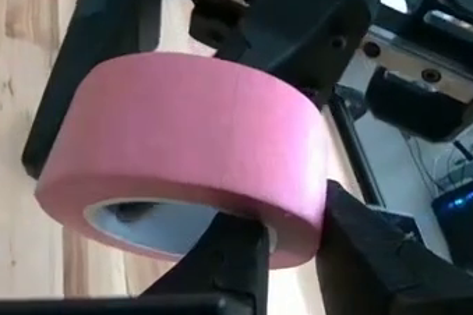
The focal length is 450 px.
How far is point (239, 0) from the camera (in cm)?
14.9
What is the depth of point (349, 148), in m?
0.65
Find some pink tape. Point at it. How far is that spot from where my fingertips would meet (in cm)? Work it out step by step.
Where the fingertips would meet: at (293, 201), depth ≈ 10.9 cm
Pink tape: at (189, 130), depth ≈ 7.7 cm
Ahead = object depth - fingertip depth = 7.7 - 10.9 = -3.2 cm
Right of the fingertips ≈ -2.1 cm
Down from the fingertips ≈ -1.7 cm
Total distance = √(ahead² + right² + down²) = √((-3.2)² + (-2.1)² + (-1.7)²) = 4.2 cm
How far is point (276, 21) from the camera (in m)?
0.12
